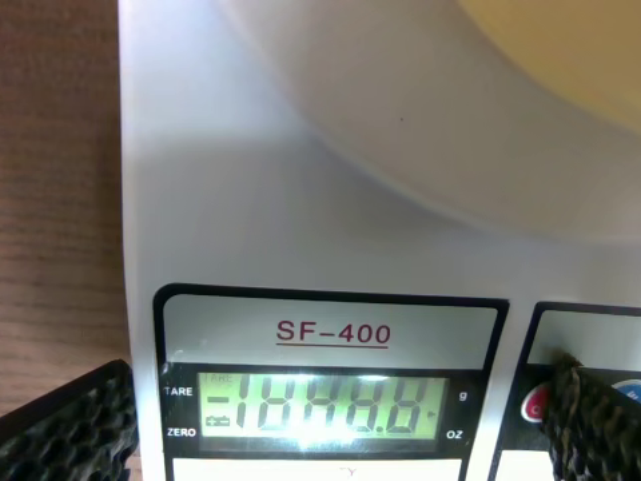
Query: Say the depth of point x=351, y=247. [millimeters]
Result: 79 millimeters.
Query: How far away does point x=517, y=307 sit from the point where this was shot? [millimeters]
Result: 83 millimeters.
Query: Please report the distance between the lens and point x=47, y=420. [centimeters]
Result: 7.2 centimeters.
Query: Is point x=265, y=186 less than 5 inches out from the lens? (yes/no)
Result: Yes.
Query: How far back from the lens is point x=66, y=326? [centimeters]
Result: 10.6 centimeters.
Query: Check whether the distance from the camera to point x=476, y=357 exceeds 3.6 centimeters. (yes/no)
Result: Yes.
